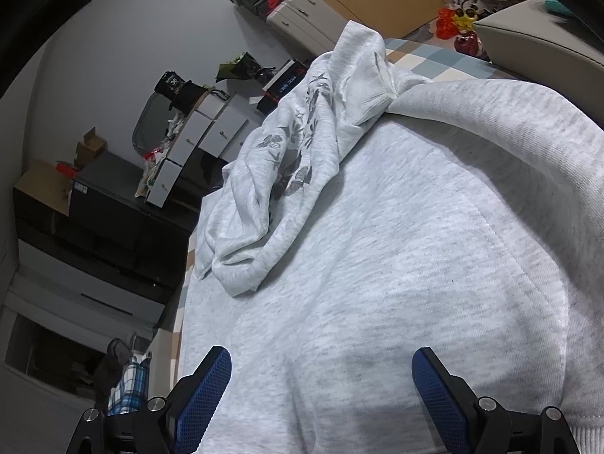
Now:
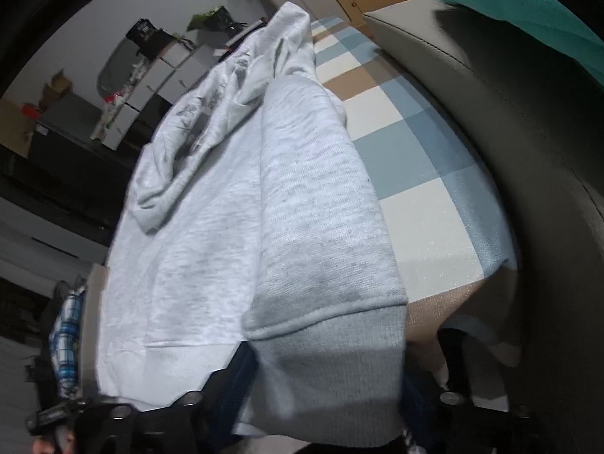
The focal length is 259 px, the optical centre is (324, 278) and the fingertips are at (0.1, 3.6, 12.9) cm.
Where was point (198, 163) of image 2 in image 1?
[315, 200]
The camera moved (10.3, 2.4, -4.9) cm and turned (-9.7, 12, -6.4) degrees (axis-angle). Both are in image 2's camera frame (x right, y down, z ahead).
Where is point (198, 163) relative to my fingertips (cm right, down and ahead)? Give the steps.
Same point in image 1: (315, 200)
Lens distortion: too large to triangulate
Estimated depth ≈ 25.8 cm
Right of the camera ≈ -15.0 cm
Down from the camera ≈ -13.5 cm
From the fingertips = (right, down, depth) − fingertips = (-15.0, -13.5, 25.8) − (0.1, 3.6, 12.9) = (-15.1, -17.1, 12.9) cm
Between the fingers? no
